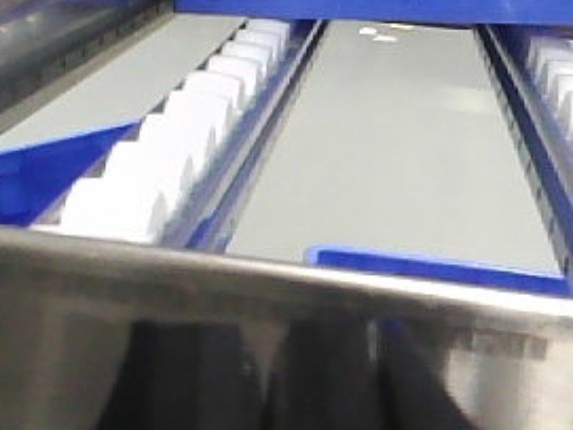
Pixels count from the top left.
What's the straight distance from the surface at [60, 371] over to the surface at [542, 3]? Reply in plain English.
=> I get 410mm.
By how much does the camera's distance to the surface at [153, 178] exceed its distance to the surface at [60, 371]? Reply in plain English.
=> The surface at [153, 178] is 120mm farther back.
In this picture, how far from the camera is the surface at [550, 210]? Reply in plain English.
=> Around 367mm.
